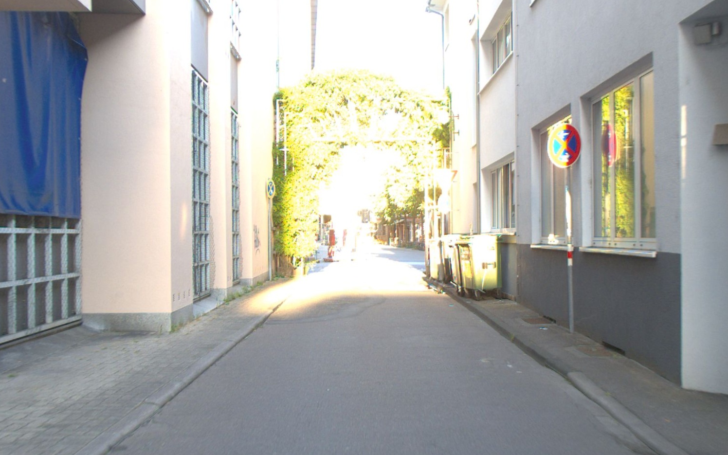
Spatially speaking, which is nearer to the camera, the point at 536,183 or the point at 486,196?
the point at 536,183

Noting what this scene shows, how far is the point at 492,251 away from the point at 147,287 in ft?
25.7

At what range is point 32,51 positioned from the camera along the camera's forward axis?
389 inches

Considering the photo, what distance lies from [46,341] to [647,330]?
7.31m

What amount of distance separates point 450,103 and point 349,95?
357 cm

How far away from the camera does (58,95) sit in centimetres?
1076

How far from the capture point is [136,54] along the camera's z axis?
11.8 metres

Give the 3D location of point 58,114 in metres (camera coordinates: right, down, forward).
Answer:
(-4.16, -1.47, 10.71)

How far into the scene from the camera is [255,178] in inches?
859

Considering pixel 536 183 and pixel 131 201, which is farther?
pixel 536 183

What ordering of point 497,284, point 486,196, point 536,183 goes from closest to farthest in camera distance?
point 536,183 < point 497,284 < point 486,196

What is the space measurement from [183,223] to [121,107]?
76.6 inches

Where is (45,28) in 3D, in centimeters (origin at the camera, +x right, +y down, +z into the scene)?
(-417, -249, 1033)

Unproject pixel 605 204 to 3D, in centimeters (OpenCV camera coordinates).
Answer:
(336, -31, 1090)

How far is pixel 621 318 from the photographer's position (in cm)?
952

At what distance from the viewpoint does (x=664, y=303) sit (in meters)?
8.12

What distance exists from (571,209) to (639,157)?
7.01ft

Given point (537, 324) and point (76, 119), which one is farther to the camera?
point (537, 324)

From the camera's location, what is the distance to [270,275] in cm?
2537

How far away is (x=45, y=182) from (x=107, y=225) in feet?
6.23

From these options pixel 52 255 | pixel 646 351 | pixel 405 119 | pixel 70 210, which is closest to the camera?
pixel 646 351

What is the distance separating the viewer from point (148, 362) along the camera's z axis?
8.87 m

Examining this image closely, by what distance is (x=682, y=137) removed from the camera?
760cm
